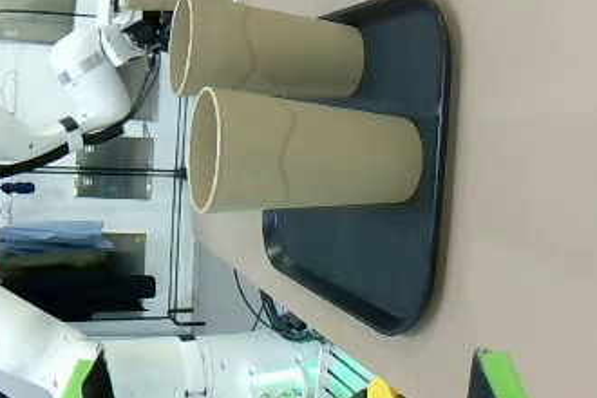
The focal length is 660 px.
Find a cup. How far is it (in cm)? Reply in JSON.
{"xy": [228, 44], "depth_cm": 50.4}
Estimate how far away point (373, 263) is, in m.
0.54
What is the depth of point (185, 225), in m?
4.25
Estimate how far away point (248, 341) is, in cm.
99.7
